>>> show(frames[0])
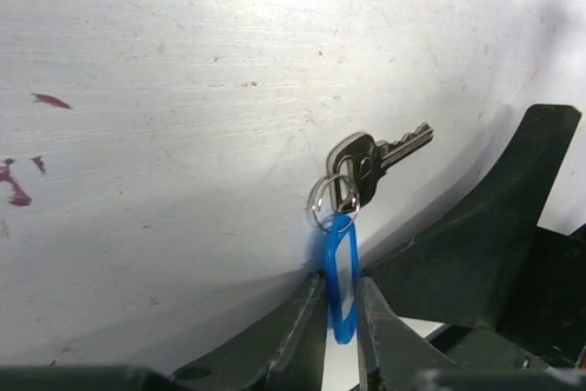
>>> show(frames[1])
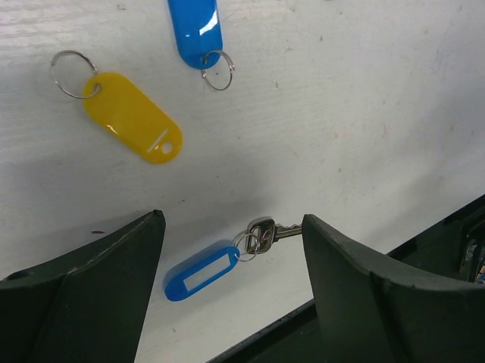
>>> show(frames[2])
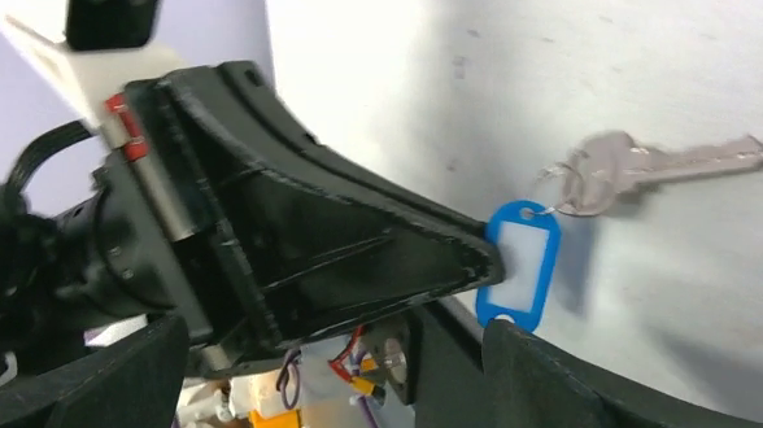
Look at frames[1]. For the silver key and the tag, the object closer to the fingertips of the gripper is the silver key.
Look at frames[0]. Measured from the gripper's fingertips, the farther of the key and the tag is the key.
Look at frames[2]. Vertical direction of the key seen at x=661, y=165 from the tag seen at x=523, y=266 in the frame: up
